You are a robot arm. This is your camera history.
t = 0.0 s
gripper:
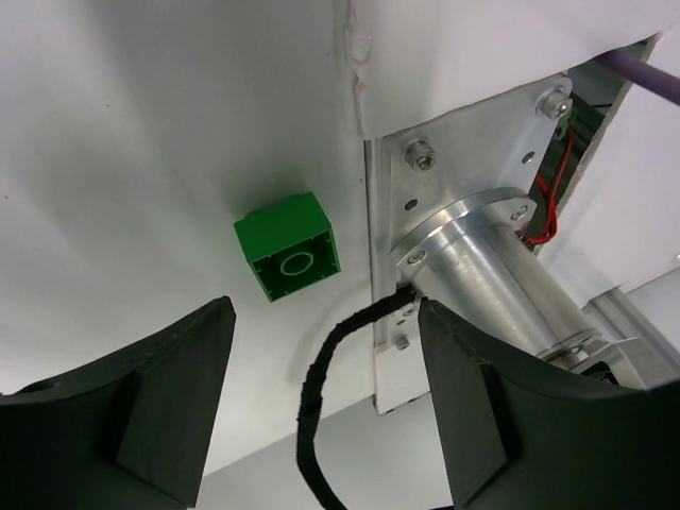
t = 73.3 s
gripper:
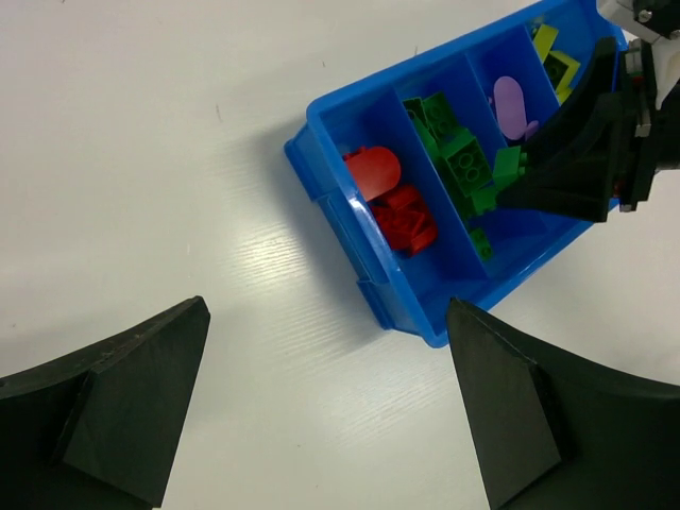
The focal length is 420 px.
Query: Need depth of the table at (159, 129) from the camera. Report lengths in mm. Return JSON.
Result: {"value_mm": 319}
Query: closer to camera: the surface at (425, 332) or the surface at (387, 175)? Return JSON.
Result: {"value": "surface at (425, 332)"}
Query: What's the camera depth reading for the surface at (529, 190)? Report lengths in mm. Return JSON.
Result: {"value_mm": 322}
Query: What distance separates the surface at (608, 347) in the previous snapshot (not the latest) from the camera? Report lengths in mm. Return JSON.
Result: {"value_mm": 155}
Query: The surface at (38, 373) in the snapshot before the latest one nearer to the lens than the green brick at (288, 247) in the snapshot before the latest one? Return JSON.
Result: {"value": false}
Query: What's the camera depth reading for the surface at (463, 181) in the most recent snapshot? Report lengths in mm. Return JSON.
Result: {"value_mm": 377}
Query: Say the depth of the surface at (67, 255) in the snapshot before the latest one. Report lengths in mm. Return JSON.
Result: {"value_mm": 135}
